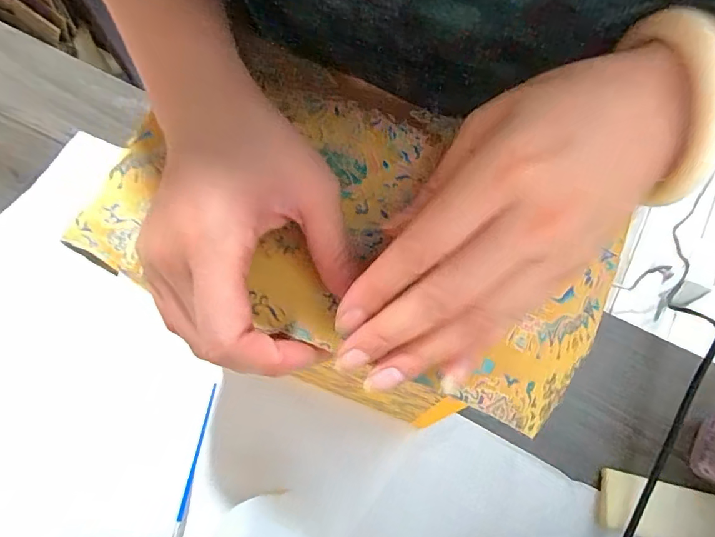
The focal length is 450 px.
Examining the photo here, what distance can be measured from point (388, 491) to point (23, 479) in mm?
353

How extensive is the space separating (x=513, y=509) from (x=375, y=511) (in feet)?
0.417

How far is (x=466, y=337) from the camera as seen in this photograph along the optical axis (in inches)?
6.73

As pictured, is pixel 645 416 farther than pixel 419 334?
Yes

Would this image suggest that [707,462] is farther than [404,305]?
Yes

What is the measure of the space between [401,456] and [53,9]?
4.491 feet

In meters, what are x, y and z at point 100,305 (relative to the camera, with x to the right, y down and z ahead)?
(-0.387, 0.056, 0.698)

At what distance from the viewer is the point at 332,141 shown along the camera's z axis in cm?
25.6

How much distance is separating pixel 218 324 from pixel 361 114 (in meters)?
0.154

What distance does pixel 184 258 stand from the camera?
17.7 cm

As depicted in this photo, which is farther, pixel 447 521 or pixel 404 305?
pixel 447 521

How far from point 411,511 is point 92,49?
1.458 m

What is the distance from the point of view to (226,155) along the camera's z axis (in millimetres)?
186

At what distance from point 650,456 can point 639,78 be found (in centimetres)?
38.8

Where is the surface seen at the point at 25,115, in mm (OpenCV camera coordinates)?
(-434, -200, 621)

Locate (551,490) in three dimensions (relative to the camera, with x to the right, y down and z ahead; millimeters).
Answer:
(181, 206, 407)

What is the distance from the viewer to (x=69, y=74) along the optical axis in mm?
664

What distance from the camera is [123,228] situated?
0.237m

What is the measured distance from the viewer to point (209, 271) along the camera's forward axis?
0.170 metres

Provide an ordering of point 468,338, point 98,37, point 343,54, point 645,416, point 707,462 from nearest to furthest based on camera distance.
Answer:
point 468,338 → point 343,54 → point 707,462 → point 645,416 → point 98,37

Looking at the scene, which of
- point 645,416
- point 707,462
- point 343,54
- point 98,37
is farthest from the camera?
point 98,37

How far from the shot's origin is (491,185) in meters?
0.159

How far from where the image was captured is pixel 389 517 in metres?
0.397
